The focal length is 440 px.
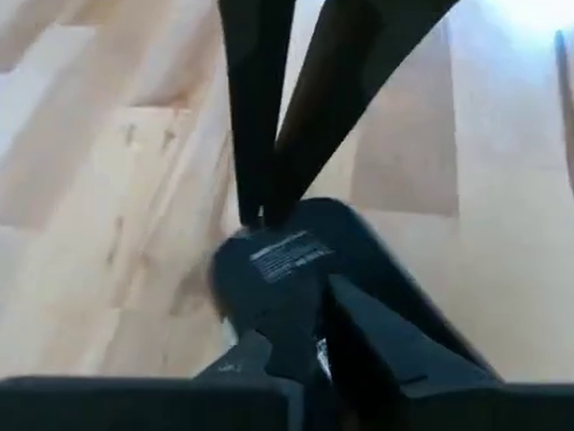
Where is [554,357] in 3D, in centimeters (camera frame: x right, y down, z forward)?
(8.9, 4.7, 14.5)

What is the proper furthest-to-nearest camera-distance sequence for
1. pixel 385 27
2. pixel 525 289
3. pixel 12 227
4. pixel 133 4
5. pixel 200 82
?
pixel 133 4
pixel 200 82
pixel 12 227
pixel 525 289
pixel 385 27

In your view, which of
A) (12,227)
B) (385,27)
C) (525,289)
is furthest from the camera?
(12,227)

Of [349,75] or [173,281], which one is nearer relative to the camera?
[349,75]

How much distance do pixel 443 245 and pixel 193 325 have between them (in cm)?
10.3

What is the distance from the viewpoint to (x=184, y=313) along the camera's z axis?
16.6cm

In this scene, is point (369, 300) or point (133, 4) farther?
point (133, 4)

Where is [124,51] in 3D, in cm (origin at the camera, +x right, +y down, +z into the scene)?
(-11.0, -11.1, 29.2)

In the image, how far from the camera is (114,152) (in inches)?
8.97

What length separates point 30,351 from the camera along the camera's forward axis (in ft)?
0.525

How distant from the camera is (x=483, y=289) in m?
0.162

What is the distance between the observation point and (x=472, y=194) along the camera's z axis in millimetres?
191

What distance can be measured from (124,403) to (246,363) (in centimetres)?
3.1

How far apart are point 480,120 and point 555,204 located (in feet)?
0.191

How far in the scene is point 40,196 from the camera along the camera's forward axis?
0.211m

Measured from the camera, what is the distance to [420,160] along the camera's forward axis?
205 mm

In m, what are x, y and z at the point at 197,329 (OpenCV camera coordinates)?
(-0.034, 0.043, 0.161)

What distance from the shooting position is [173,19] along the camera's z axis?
0.314 m

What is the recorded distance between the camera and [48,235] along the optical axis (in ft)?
0.641

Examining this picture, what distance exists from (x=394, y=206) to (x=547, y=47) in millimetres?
155

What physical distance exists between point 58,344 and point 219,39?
21.4 centimetres

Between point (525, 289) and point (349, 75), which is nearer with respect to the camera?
point (349, 75)

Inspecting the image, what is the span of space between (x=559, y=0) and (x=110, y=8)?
319 mm
